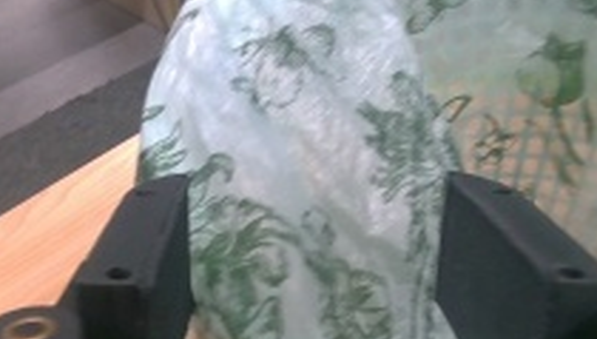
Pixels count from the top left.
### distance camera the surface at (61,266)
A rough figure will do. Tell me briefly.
Depth: 0.4 metres.

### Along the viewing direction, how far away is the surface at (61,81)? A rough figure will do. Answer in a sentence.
It's 1.7 metres away.

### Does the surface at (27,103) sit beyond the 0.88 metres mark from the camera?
Yes

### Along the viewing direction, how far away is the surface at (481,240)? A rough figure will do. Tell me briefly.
Depth: 0.1 metres.

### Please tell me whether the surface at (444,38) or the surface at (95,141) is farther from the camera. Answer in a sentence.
The surface at (95,141) sits farther back.

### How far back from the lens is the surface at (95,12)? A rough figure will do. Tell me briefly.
2.0 metres.

